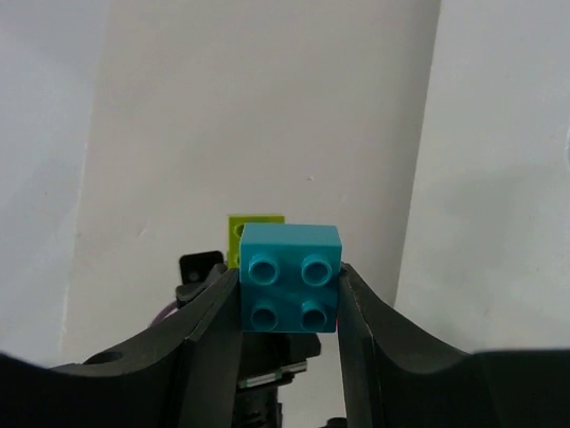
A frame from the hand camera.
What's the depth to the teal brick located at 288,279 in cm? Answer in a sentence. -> Relative to the camera, the teal brick located at 288,279 sits at a depth of 13.0 cm.
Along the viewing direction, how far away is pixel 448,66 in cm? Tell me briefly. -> Pixel 448,66 lies at roughly 58.8 cm from the camera.
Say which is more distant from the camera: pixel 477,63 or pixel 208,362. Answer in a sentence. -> Of pixel 477,63 and pixel 208,362, the more distant from the viewpoint is pixel 477,63.
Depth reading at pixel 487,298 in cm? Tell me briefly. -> Pixel 487,298 is at a depth of 39.4 cm.
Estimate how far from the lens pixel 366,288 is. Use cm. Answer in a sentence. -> The estimated depth of pixel 366,288 from the camera is 11.4 cm.
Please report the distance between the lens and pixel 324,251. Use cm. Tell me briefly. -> From the lens, pixel 324,251 is about 12.9 cm away.
